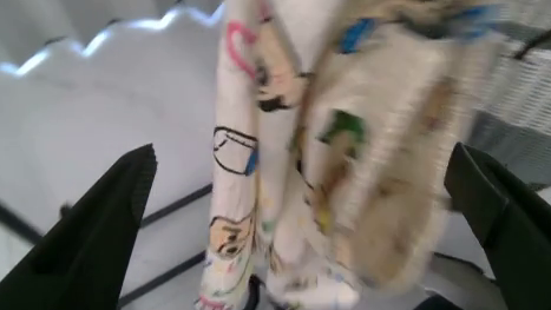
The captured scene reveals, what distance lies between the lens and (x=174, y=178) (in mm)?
921

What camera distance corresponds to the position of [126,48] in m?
0.924

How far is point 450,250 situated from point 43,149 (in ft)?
3.272

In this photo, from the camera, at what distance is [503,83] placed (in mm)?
612

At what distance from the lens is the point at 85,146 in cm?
94.7

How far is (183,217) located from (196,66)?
42.6 cm

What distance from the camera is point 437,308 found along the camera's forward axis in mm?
565

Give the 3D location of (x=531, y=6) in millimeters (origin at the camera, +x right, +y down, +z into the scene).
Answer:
(525, -305, 798)

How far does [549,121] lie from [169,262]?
2.480 feet

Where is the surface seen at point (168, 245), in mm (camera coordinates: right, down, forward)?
(-235, 199, 832)

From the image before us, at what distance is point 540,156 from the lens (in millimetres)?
701

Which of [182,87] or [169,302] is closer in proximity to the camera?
[169,302]

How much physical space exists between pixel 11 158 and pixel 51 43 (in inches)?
12.01

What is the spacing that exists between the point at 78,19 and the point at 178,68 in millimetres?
280

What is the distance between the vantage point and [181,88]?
1.057 m

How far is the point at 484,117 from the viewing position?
67.7 centimetres

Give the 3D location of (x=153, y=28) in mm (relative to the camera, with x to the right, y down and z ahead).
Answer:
(-290, -301, 920)

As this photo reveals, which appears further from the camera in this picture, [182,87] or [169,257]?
[182,87]

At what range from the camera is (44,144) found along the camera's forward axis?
36.91 inches

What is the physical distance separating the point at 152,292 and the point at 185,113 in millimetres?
465
